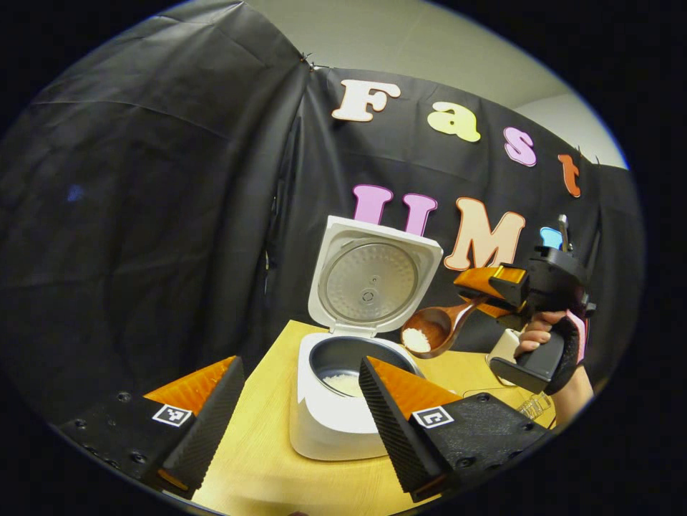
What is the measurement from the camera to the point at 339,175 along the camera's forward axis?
2.644ft

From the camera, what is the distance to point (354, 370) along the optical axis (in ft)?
1.47

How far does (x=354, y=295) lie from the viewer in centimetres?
42.1

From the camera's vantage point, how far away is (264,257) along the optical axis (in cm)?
77.0

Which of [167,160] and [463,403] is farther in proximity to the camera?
[167,160]

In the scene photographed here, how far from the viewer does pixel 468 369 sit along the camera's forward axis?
59.9 centimetres

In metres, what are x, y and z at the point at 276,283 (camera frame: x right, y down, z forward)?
(-0.237, 0.104, 0.785)

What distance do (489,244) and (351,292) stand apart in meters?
0.64

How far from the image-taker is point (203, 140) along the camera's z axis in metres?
0.39

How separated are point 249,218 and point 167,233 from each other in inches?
11.83

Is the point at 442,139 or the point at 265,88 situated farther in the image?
the point at 442,139

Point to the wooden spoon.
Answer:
(434, 330)

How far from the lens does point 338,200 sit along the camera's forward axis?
2.679 ft

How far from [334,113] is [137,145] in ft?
2.62

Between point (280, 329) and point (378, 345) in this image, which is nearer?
point (378, 345)

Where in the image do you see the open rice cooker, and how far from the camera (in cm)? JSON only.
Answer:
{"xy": [340, 401], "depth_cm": 22.1}

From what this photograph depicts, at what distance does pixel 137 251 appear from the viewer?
303 mm

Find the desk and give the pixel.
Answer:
(262,445)

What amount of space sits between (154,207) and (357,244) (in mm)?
399

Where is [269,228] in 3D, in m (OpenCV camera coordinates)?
(-0.252, -0.114, 0.748)
